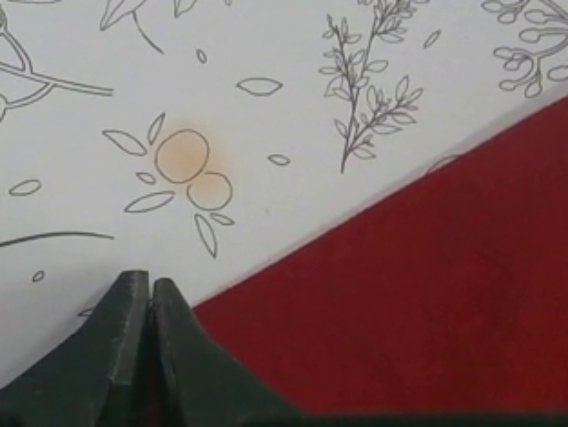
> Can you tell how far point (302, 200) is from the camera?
0.163m.
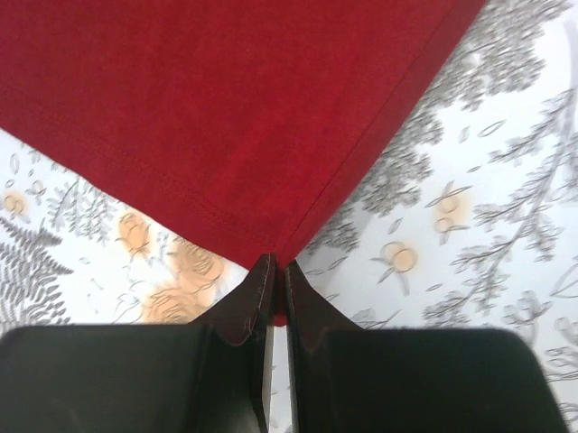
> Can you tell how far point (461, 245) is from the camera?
0.148m.
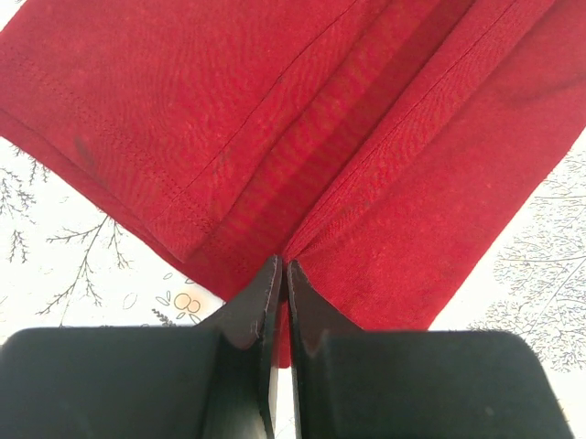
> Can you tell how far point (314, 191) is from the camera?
0.178m.
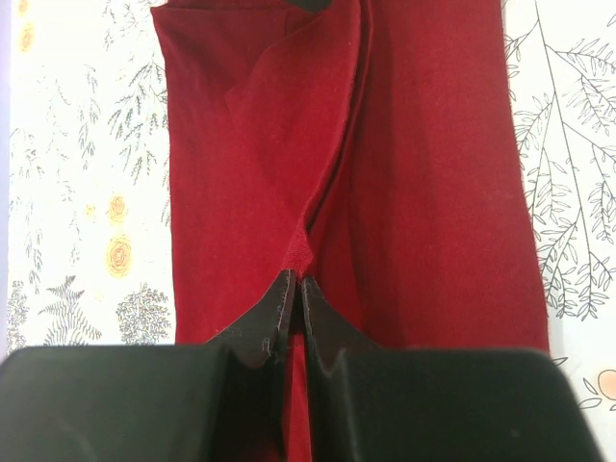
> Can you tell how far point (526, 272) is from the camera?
0.174m.
